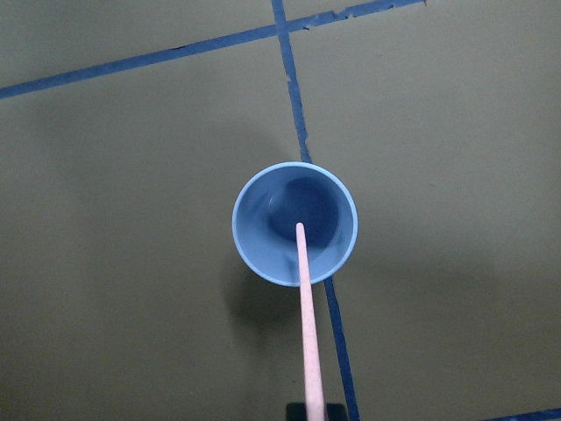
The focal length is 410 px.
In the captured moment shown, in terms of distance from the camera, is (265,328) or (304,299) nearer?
(304,299)

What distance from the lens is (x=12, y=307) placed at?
0.403 m

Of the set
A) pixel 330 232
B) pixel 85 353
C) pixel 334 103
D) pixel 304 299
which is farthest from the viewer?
pixel 85 353

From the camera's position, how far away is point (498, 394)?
1.237ft

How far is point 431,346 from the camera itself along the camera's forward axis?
0.377 m

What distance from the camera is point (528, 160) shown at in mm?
358

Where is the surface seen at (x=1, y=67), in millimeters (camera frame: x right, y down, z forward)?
(-266, -135, 383)

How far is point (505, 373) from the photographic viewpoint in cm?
37.5

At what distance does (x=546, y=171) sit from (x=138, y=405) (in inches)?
17.45

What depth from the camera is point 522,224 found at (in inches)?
14.29

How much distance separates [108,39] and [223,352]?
31.4 cm

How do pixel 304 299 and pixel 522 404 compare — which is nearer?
pixel 304 299

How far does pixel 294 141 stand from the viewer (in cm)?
37.0

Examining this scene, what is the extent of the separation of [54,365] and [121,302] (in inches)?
3.84

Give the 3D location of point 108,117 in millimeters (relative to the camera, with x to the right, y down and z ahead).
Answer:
(-163, -86, 380)

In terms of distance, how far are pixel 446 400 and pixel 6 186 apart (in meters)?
0.469

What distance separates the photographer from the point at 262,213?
0.351 m

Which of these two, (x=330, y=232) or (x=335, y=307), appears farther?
(x=335, y=307)

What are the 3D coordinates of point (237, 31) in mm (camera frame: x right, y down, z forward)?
(-39, -161, 365)

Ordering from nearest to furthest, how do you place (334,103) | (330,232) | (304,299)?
1. (304,299)
2. (330,232)
3. (334,103)

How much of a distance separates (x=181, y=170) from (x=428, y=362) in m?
0.292

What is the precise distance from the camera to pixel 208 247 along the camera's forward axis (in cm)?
38.5

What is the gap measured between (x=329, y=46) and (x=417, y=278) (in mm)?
225
